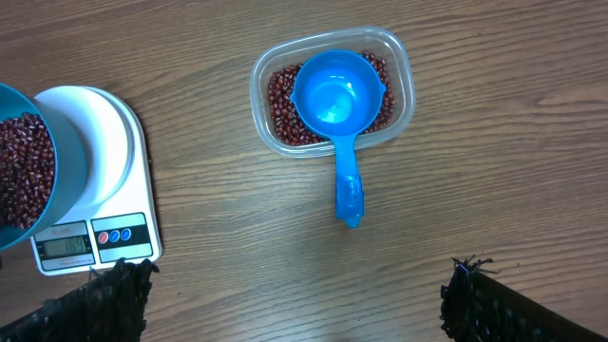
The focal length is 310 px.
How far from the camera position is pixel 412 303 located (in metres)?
0.36

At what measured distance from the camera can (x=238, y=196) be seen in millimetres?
378

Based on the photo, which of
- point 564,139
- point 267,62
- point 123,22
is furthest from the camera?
point 123,22

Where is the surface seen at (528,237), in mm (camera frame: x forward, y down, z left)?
(360, 80, -268)

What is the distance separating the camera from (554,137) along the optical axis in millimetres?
361

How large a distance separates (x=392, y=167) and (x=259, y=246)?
0.19 meters

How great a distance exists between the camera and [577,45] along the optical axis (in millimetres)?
362

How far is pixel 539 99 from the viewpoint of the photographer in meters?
0.36

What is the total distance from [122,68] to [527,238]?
53.8 centimetres

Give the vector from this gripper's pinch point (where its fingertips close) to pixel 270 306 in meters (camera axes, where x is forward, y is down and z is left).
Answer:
(0.279, 0.131, 0.038)

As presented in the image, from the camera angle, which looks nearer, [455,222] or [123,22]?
[455,222]

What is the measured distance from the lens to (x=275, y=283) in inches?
14.71

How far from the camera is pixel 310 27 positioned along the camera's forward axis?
37.9 cm

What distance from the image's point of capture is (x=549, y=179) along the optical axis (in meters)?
0.36

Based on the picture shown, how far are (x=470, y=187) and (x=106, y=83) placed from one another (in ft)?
1.54

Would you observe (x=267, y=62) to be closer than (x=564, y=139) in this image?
Yes

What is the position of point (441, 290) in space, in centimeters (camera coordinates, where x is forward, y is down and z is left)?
(36.3, 14.3, -16.6)

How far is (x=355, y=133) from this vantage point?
11.52 inches

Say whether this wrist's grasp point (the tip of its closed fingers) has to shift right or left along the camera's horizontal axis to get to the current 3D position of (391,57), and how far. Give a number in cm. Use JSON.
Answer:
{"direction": "right", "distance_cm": 9.2}

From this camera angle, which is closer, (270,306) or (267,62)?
(267,62)

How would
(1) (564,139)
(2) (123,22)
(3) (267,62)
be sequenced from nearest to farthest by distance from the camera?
(3) (267,62) → (1) (564,139) → (2) (123,22)

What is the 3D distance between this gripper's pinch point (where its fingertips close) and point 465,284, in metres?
0.05

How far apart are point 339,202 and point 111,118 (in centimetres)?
27.5

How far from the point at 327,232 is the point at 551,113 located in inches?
11.85

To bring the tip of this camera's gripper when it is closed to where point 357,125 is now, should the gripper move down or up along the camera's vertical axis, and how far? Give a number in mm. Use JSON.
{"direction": "up", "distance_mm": 78}

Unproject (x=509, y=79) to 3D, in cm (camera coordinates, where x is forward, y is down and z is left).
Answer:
(36.5, -10.8, -24.9)
